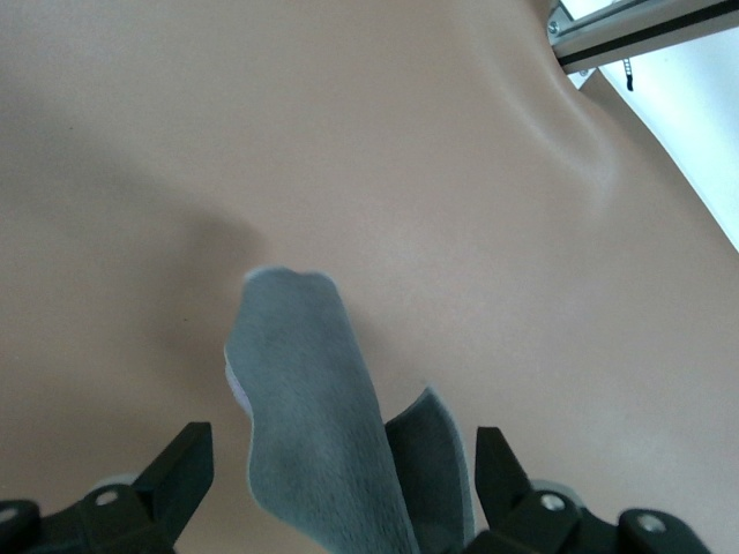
[request] Estimate how far the point at (36, 37) lies from the point at (517, 257) in the physical scene. Use centimeters. Number only.
[reply] 49.9
[request] State how much farther from the camera the point at (562, 357) is than the point at (36, 37). Use centimeters. Number only.
[reply] 21.7
[request] Would the point at (624, 260) be more than 79 centimetres from the camera in this shot?
[reply] Nope
[request] Compute the depth of the point at (525, 294) in camera coordinates. Use centimeters. Number only.
[reply] 53.7
[request] Tell me which of the point at (517, 257) and the point at (249, 59) is more distant from the lens.
[reply] point at (517, 257)
[request] Give me the range from the camera to the point at (435, 96). Use centimeters. Number only.
[reply] 45.5
[request] How far from the point at (435, 96) is the point at (562, 357), in centimeters? Number only.
[reply] 36.0
